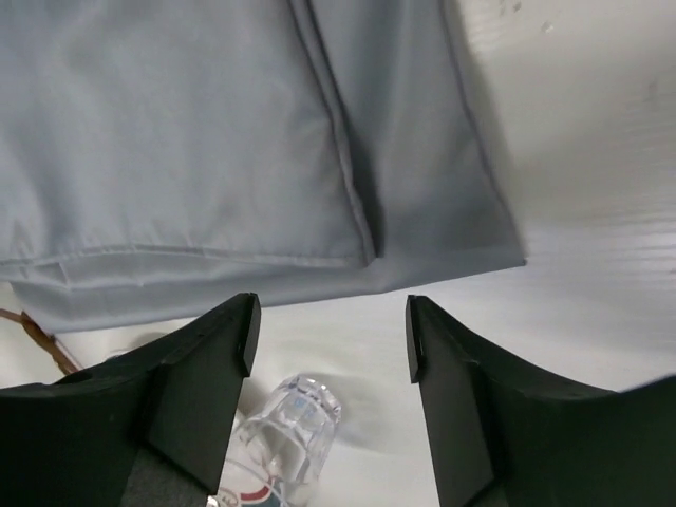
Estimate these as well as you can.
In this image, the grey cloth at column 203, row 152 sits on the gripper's left.
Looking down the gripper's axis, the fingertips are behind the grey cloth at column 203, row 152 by 3.5 in.
